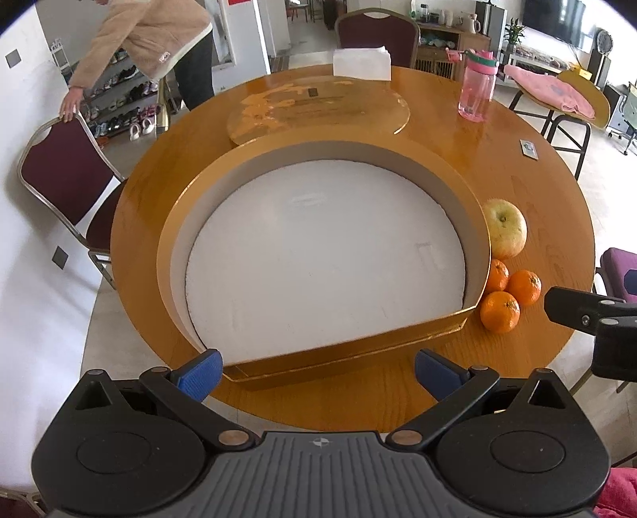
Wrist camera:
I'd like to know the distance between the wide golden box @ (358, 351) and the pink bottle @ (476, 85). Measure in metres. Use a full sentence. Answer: The wide golden box @ (358, 351) and the pink bottle @ (476, 85) sit about 0.597 m from each other.
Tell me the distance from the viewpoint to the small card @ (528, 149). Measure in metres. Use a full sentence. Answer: The range from the camera to the small card @ (528, 149) is 0.484 m.
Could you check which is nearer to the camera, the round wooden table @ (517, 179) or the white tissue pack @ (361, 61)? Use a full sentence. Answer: Of the round wooden table @ (517, 179) and the white tissue pack @ (361, 61), the lower depth value goes to the round wooden table.
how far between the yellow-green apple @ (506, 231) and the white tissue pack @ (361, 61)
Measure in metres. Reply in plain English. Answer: Straight-line distance, the yellow-green apple @ (506, 231) to the white tissue pack @ (361, 61): 0.622 m.
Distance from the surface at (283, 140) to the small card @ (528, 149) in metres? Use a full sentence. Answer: The distance of the small card @ (528, 149) from the surface at (283, 140) is about 0.514 m.
